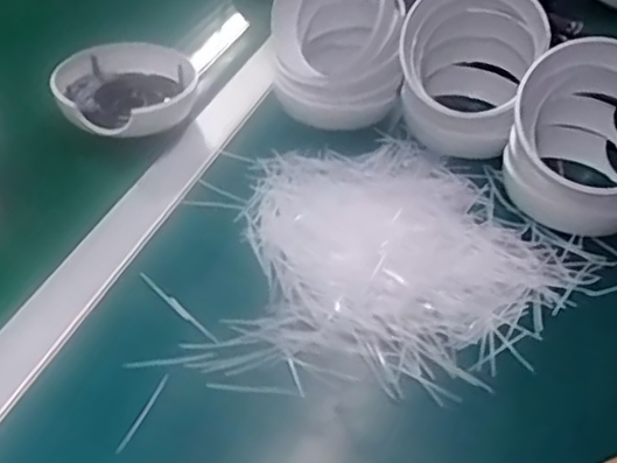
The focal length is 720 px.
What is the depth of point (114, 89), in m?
0.600
